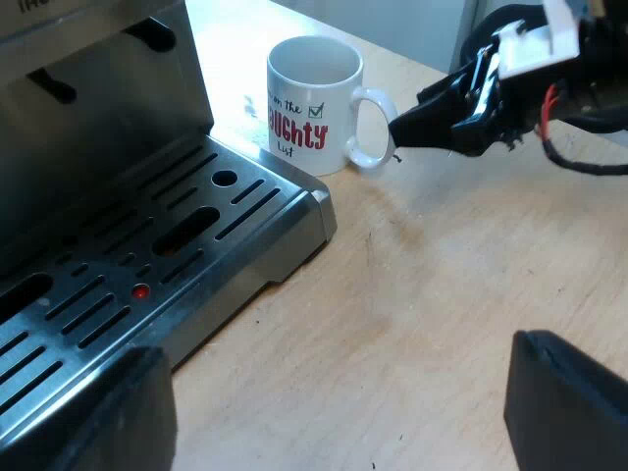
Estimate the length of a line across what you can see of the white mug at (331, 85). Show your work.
Real size ≈ 11.7 cm
Endpoints: (331, 36), (331, 173)
Size in pixels = 173 - 36 = 137 px
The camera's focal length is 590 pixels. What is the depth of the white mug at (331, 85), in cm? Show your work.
Distance from the camera = focal length * real size / size in pixels = 590 * 11.7 / 137 = 50.4 cm
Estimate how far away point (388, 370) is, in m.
0.404
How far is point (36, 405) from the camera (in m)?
0.313
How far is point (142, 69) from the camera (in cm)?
40.3
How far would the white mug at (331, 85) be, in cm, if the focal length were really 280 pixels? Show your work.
Distance from the camera = focal length * real size / size in pixels = 280 * 11.7 / 137 = 23.9 cm
